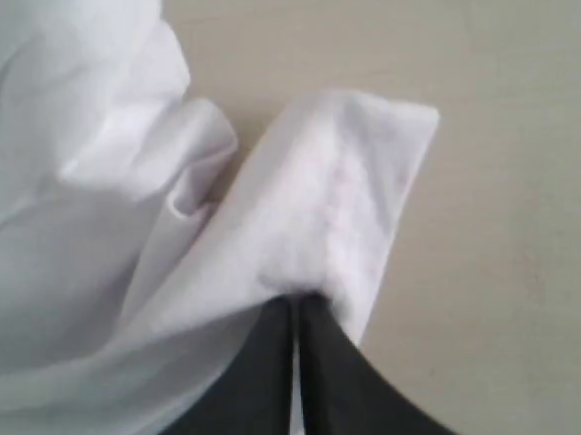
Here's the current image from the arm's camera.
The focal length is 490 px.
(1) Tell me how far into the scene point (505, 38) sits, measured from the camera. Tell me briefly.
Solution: Looking through the camera, point (505, 38) is about 11.3 centimeters away.
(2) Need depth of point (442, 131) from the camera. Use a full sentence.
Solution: As far as I can tell, point (442, 131) is 11.7 centimeters from the camera.
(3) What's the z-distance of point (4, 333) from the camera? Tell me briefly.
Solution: Looking through the camera, point (4, 333) is about 12.4 centimeters away.
